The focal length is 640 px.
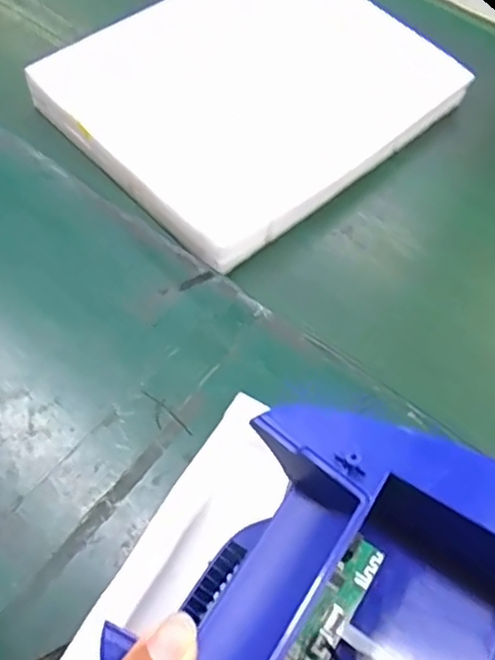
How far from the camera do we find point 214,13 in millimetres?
695

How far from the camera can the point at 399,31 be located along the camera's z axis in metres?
0.72

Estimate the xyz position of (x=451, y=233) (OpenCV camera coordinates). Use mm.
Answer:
(235, -111, 746)

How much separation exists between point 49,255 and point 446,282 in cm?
44.9

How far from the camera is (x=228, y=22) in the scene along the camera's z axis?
69.5cm

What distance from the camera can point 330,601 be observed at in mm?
248

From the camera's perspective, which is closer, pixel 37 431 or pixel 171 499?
pixel 171 499

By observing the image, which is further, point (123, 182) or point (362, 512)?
point (123, 182)

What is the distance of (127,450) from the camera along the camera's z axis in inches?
18.42

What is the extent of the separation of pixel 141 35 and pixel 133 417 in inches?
16.36

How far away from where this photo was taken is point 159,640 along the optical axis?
0.19 meters

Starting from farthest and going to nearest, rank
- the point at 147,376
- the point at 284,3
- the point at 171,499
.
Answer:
the point at 284,3, the point at 147,376, the point at 171,499

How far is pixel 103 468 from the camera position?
45.9 centimetres

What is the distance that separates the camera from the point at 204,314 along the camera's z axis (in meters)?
0.53

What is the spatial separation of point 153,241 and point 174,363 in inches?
4.91

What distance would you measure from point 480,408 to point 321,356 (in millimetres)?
296

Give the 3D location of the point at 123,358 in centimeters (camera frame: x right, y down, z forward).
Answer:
(-9.9, 2.3, 50.4)

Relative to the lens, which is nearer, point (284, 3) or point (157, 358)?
point (157, 358)

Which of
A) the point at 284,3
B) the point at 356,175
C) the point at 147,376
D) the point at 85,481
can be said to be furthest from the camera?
the point at 284,3

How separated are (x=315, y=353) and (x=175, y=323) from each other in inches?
4.63

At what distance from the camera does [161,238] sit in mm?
570

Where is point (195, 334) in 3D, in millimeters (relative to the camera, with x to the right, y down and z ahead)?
(-42, 4, 521)

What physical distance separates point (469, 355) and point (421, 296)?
86 mm
